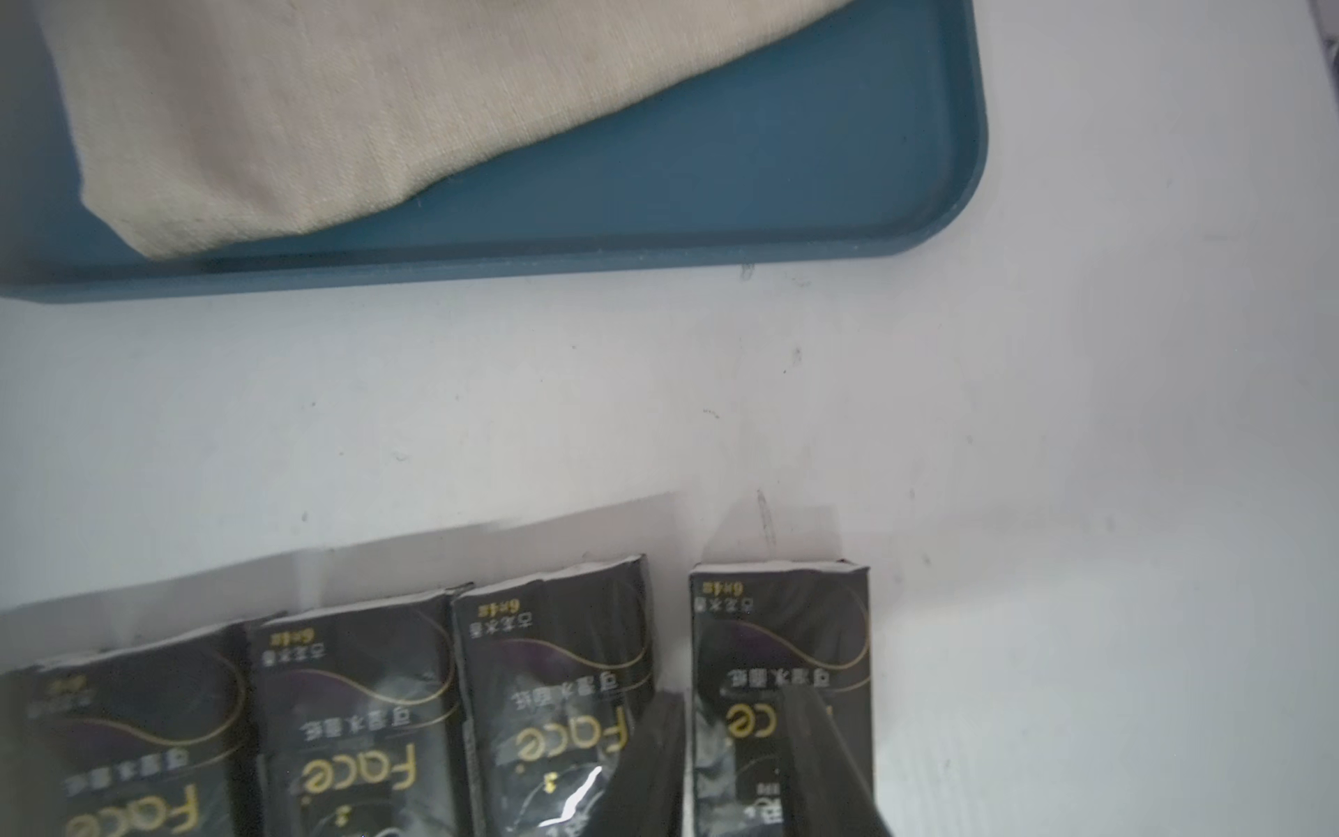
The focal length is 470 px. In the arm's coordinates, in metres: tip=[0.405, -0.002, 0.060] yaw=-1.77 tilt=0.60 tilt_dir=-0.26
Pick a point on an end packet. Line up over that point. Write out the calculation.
End packet: pixel (779, 637)
Spot straight below the gripper: (704, 661)
Gap right in the picture ≈ 0.019 m
Gap up in the picture ≈ 0.006 m
Picture right, in the arm's axes = (cos(yaw), sin(yaw)) = (cos(-1.77), sin(-1.77)) = (-0.198, -0.980)
Picture up, in the arm's axes = (-sin(yaw), cos(yaw)) = (0.980, -0.198)
Move = gap right * picture right + gap up * picture up = 0.019 * (-0.198, -0.980) + 0.006 * (0.980, -0.198) = (0.002, -0.020) m
Target = tip + move = (0.405, -0.002) + (0.002, -0.020) = (0.407, -0.022) m
Distance to move = sqrt(0.002^2 + (-0.020)^2) = 0.02010 m
Lined up to begin with (within 0.02 m)? 0.02010 >= 0.02, so no
